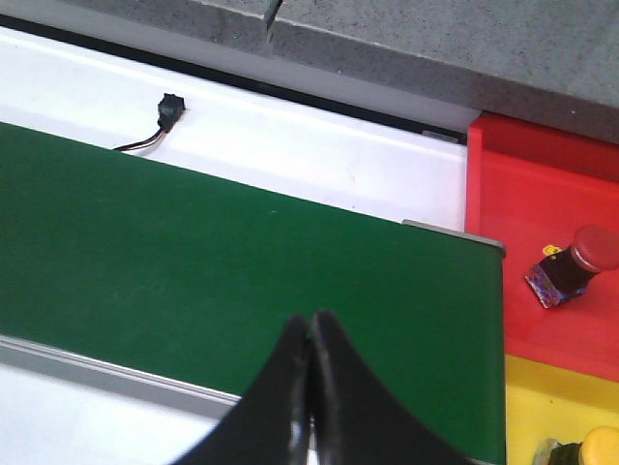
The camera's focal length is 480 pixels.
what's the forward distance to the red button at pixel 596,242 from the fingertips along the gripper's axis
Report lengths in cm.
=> Around 23.0 centimeters.
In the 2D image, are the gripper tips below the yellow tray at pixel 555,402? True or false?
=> False.
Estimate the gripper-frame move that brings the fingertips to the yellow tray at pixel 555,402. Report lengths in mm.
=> 182 millimeters right; 182 millimeters down; 192 millimeters forward.
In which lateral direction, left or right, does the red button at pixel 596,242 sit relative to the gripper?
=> Right.
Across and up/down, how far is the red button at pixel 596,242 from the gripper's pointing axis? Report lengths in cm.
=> 20.9 centimeters right; 6.8 centimeters down.
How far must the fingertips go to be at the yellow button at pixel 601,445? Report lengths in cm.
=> Around 24.6 centimeters.
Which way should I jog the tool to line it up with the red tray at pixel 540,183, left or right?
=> Right.
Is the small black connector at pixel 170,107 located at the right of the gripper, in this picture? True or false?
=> False.
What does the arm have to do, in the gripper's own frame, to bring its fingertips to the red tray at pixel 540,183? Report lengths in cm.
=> 23.1 centimeters right; 6.4 centimeters down; 37.3 centimeters forward.
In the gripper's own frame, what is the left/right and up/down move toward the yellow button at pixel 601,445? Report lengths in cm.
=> 16.4 centimeters right; 14.4 centimeters down.
